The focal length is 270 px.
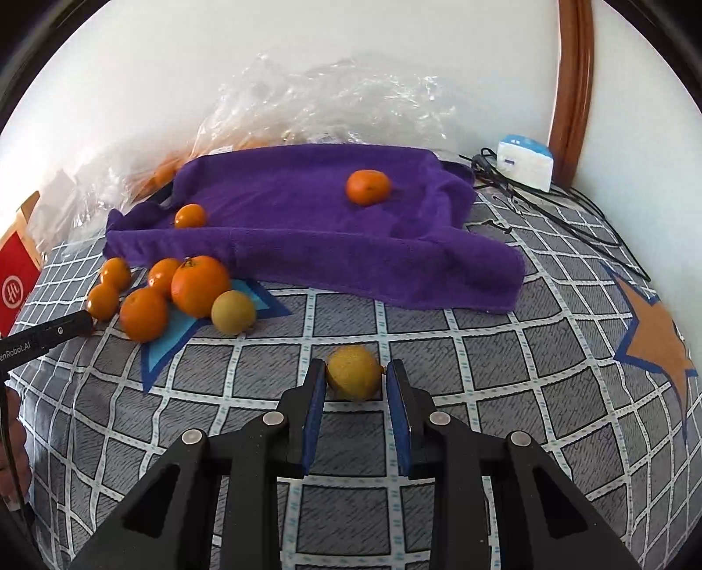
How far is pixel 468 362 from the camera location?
0.443 feet

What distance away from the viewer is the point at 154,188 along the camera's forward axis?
0.35 m

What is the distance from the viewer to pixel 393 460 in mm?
104

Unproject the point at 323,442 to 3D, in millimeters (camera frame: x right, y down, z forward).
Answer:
(-15, 65, 109)

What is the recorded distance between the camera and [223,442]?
0.07 m

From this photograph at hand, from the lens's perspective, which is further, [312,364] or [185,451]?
[312,364]

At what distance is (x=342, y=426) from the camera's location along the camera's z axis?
0.12 meters

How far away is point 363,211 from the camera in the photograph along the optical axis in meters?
0.23

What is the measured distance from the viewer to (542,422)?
0.10 meters

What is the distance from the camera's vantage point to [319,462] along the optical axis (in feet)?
0.34

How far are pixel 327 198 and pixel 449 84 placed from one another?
1.150 feet

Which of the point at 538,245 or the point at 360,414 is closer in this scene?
the point at 360,414

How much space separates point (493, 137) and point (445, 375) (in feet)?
1.64

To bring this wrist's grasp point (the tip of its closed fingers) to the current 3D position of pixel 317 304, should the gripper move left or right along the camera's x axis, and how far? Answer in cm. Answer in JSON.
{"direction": "left", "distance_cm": 2.5}

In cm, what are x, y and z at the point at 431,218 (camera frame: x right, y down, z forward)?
(5.7, -6.1, 19.4)

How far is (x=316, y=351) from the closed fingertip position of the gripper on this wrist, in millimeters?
28

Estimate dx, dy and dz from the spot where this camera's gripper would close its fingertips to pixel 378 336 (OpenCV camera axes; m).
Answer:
(0.011, -0.015, 0.021)

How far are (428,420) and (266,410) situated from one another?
0.274 ft

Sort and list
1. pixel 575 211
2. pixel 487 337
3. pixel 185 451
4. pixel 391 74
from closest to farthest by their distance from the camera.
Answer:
pixel 185 451 < pixel 487 337 < pixel 575 211 < pixel 391 74

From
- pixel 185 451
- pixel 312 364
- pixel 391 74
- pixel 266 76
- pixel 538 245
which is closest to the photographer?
pixel 185 451

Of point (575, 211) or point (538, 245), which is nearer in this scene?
point (538, 245)

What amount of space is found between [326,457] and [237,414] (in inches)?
1.99

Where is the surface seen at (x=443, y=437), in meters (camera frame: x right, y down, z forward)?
(0.024, 0.039, 0.066)

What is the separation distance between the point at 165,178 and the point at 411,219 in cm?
42.6

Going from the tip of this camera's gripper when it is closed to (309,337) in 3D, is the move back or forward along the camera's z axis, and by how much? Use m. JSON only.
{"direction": "forward", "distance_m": 0.022}

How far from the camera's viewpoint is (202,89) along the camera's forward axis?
12.84 inches
